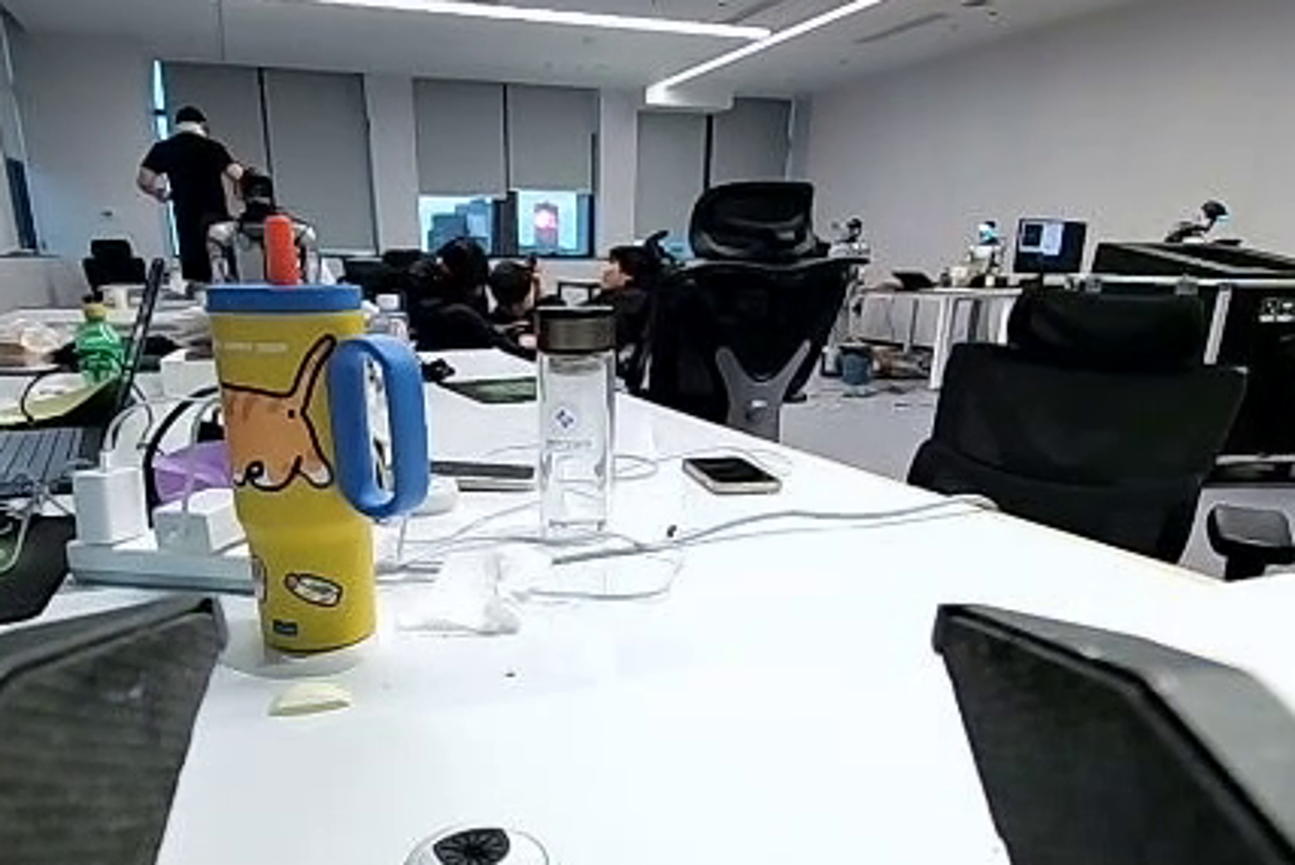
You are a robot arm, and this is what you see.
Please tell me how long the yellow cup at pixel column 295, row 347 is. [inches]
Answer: 8.1 inches
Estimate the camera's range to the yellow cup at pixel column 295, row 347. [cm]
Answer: 48.8 centimeters
